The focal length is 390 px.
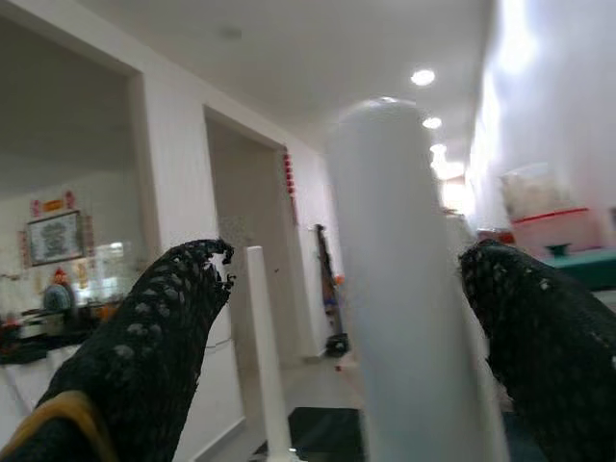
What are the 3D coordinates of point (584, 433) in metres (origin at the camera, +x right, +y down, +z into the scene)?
(0.043, 0.032, 0.061)

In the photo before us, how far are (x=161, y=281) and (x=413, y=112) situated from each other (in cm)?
6.8

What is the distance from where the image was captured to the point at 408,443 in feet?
0.282

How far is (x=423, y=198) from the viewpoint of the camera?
0.085 meters

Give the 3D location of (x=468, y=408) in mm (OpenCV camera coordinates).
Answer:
(29, 34, 71)

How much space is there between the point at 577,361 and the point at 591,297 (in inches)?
0.50

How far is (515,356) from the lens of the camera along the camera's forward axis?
0.247 ft

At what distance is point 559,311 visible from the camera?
0.066 meters

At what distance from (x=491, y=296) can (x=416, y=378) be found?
24 mm

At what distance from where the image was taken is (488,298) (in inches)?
3.27

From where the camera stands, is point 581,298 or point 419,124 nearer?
point 581,298

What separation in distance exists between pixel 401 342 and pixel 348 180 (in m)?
0.036

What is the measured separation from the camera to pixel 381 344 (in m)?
0.078

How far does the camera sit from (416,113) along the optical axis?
95 mm

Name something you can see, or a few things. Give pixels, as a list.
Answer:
- post [408,289]

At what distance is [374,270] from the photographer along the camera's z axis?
0.263 feet
